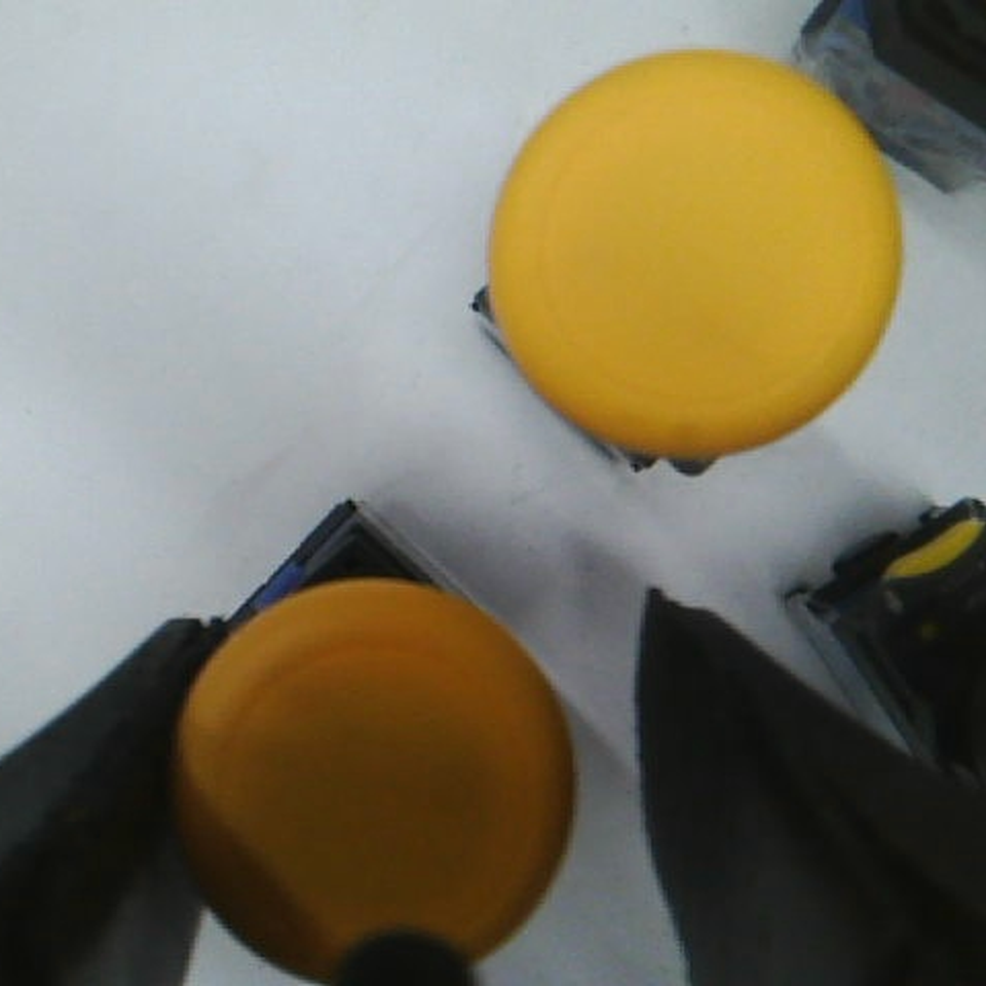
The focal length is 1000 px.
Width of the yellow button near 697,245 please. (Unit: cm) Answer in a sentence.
The yellow button near 697,245 is roughly 3.7 cm across.
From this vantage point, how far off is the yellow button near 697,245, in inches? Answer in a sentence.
In this image, the depth of the yellow button near 697,245 is roughly 3.7 in.
